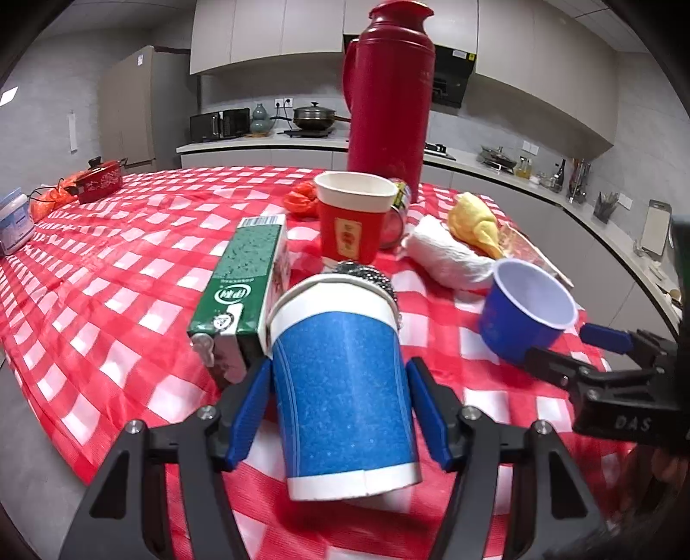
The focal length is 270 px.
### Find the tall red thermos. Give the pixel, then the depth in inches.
(390,95), 11.6 inches

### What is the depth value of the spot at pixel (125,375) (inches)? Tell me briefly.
Close to 5.1 inches.

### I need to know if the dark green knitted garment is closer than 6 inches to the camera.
I can't answer that: there isn't a dark green knitted garment in the photo.

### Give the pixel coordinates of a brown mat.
I can't tell, because I don't see any brown mat.

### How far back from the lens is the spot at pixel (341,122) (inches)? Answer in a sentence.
It's about 70.3 inches away.

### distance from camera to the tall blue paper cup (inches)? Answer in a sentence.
It's about 3.4 inches away.

